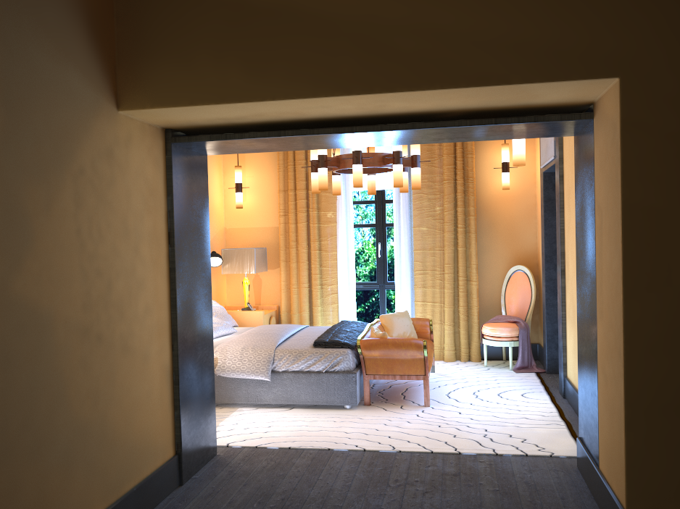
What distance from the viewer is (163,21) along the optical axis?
3324 mm

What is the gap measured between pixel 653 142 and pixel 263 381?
3859mm

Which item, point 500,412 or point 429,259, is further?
point 429,259

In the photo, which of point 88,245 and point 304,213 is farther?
point 304,213

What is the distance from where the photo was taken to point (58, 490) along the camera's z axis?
280 cm

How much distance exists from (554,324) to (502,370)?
30.0 inches

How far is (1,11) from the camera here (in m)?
2.52

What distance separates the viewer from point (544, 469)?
4072 mm

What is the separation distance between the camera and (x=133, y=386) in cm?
346

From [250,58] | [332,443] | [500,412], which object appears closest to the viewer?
[250,58]

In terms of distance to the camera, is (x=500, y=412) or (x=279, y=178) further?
(x=279, y=178)

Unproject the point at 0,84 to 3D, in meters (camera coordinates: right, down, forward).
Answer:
(-1.32, -0.66, 2.50)

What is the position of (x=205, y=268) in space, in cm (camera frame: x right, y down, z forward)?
(-92, 10, 440)

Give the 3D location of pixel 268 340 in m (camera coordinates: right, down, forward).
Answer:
(-0.66, 0.80, 5.98)

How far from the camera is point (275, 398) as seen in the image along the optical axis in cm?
570

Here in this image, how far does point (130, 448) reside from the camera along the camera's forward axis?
11.2 ft

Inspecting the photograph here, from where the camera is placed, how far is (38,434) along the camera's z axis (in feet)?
8.76

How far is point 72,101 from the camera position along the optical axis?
9.78 feet

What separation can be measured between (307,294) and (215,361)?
237 cm

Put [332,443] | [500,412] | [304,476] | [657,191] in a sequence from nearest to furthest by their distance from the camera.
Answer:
[657,191] < [304,476] < [332,443] < [500,412]

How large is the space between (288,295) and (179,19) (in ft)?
16.6

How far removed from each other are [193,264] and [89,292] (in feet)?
3.83

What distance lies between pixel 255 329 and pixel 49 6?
13.5ft
